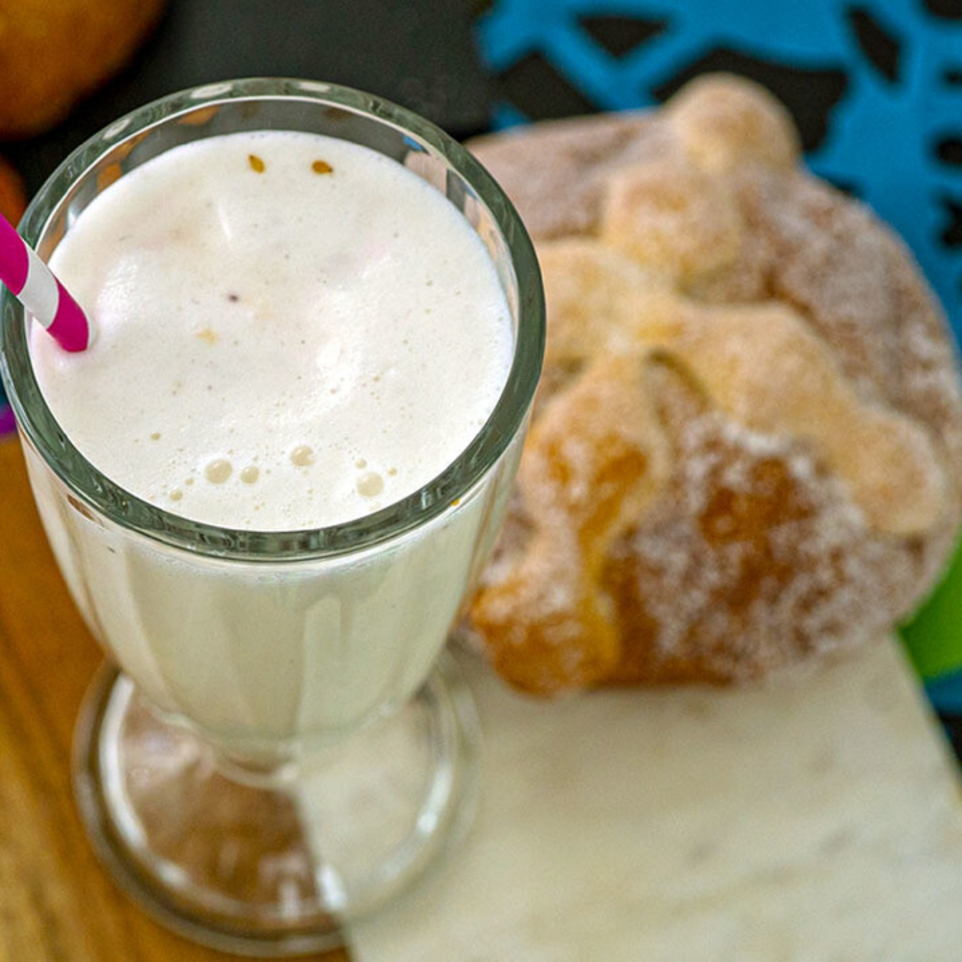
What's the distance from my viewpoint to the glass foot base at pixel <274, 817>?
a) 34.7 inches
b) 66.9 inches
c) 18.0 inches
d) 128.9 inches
c
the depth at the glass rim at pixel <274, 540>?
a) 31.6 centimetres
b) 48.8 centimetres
a
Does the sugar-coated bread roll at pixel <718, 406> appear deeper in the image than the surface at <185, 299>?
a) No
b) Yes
b
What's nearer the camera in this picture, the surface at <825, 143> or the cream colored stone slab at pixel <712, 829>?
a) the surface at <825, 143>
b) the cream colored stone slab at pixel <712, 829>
b
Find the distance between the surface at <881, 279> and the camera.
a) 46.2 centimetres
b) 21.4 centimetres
a
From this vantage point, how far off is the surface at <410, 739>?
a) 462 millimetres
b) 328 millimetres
a
